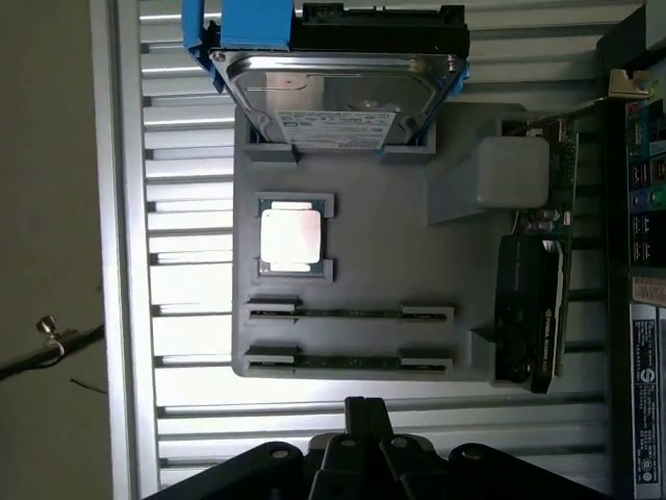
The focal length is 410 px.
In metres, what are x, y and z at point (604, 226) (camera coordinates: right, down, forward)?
(0.205, -0.021, 0.306)

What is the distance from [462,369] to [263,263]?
0.167 metres

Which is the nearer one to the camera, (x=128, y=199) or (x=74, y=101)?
(x=128, y=199)

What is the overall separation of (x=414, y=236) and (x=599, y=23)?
21.4cm

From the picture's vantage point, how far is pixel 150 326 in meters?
0.317

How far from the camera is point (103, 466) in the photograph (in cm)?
125.5

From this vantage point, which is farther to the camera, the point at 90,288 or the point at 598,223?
the point at 90,288

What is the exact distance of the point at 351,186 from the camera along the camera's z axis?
0.303 metres

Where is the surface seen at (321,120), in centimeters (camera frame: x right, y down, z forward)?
(-0.6, -7.2, 21.9)

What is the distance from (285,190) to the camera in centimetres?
30.4

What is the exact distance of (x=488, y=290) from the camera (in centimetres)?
30.3

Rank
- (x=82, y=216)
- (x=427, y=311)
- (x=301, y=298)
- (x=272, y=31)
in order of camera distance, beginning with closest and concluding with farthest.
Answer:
(x=272, y=31) → (x=427, y=311) → (x=301, y=298) → (x=82, y=216)

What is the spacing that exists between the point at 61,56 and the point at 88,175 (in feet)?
1.212

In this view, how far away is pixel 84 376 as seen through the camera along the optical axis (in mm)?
1247

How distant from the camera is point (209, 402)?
317mm

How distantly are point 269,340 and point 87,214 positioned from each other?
1.154 meters

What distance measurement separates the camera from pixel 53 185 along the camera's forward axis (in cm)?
122.5

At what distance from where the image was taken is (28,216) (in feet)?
4.040

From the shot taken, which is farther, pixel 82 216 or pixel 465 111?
pixel 82 216

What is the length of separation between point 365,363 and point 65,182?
127.9 centimetres

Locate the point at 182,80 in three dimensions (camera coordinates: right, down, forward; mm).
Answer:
(-115, -134, 312)

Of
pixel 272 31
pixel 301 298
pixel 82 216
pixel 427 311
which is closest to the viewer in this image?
pixel 272 31

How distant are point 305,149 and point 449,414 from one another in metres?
0.226
